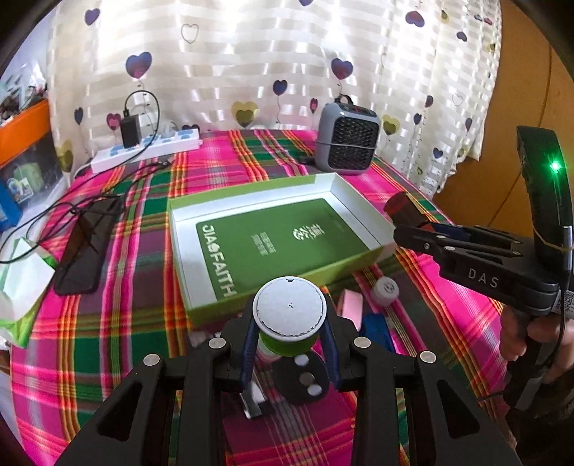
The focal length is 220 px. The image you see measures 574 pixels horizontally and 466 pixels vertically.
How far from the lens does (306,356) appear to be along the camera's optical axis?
0.482ft

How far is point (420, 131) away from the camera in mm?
720

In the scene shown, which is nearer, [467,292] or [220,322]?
[220,322]

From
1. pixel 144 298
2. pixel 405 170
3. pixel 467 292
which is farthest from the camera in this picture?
pixel 405 170

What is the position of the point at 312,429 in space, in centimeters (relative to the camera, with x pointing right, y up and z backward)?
(2.0, -14.2, -12.4)

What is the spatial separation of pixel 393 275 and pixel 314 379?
0.526 feet

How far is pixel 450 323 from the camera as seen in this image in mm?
200

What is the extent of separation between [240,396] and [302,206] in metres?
0.244

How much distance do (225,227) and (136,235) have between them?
0.116 metres

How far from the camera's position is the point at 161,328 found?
0.162 m

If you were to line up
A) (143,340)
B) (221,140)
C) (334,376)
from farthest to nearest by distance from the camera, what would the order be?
(221,140), (143,340), (334,376)

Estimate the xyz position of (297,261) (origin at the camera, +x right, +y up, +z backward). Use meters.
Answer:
(0.012, -0.019, -0.235)

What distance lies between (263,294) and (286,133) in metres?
0.528

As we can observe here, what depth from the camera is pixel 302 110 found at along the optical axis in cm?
52.3

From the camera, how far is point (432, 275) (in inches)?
9.86

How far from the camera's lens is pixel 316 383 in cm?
13.9

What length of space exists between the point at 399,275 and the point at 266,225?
0.175 m

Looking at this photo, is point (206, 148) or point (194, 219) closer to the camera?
point (194, 219)

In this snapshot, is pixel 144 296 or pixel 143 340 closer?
pixel 143 340

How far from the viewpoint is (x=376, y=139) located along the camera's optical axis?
1.150ft

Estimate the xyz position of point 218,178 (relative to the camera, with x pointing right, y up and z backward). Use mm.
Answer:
(-107, 102, -326)

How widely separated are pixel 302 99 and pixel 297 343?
592mm

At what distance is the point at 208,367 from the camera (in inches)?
2.40
